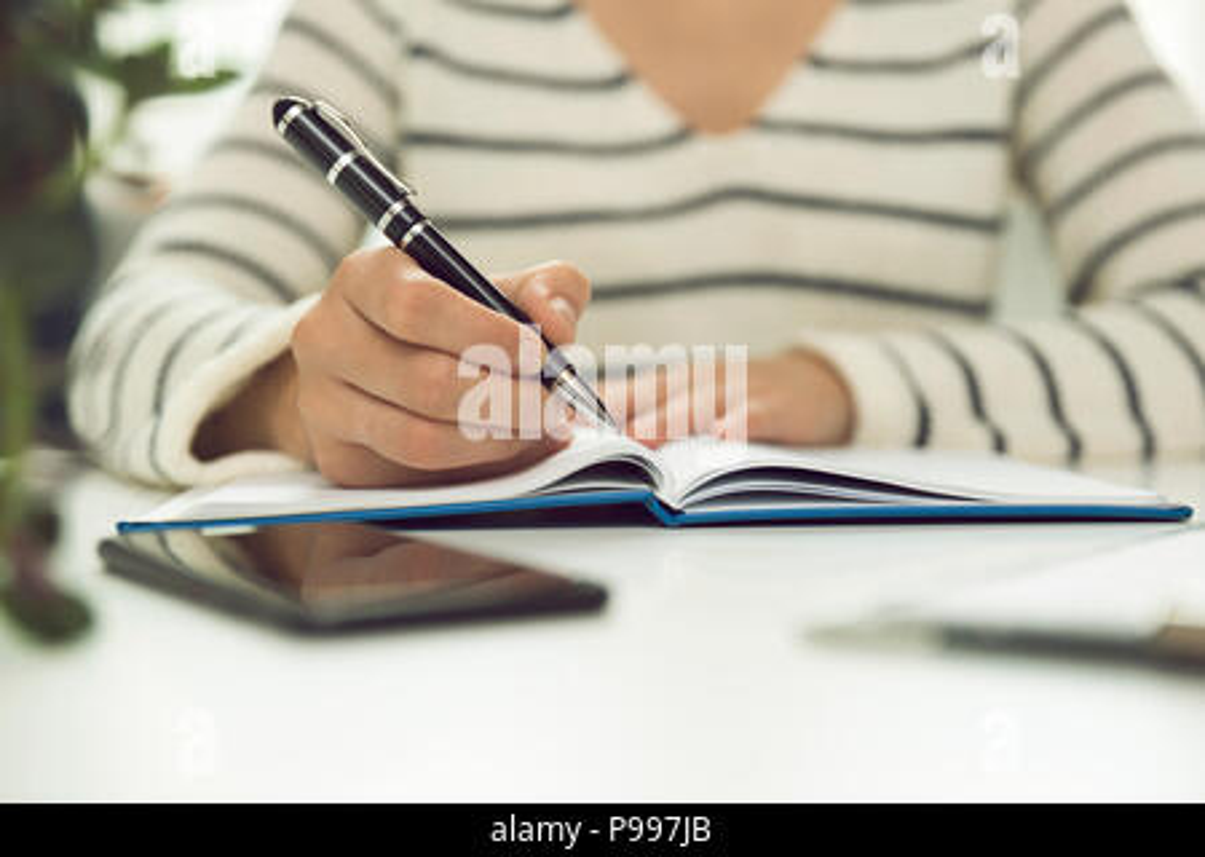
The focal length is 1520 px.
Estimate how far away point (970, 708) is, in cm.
31.3
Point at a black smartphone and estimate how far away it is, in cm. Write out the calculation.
Position in the image: (341, 577)
Edges: (105, 561), (603, 598)
Size in the image = sqrt((603 - 105)^2 + (598 - 561)^2) = 499 px
Real size: about 12.3 cm
Depth = focal length * real size / size in the image = 1520 * 12.3 / 499 = 37.5 cm
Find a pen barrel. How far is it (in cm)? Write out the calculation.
Position in the image: (472, 285)
Edges: (403, 234), (566, 368)
Size in the image = sqrt((566 - 403)^2 + (368 - 234)^2) = 211 px
Real size: about 6.0 cm
Depth = focal length * real size / size in the image = 1520 * 6.0 / 211 = 43.2 cm
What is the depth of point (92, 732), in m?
0.298
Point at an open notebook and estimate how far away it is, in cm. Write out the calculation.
Position in the image: (689, 488)
Edges: (127, 528), (1187, 512)
Size in the image = sqrt((1187 - 127)^2 + (528 - 512)^2) = 1060 px
Real size: about 30.9 cm
Depth = focal length * real size / size in the image = 1520 * 30.9 / 1060 = 44.3 cm
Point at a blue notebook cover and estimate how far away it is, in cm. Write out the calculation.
Position in the image: (673, 515)
Edges: (127, 523), (1187, 507)
Size in the image = sqrt((1187 - 127)^2 + (523 - 507)^2) = 1060 px
Real size: about 30.7 cm
Depth = focal length * real size / size in the image = 1520 * 30.7 / 1060 = 44.0 cm
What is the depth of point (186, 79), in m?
0.262
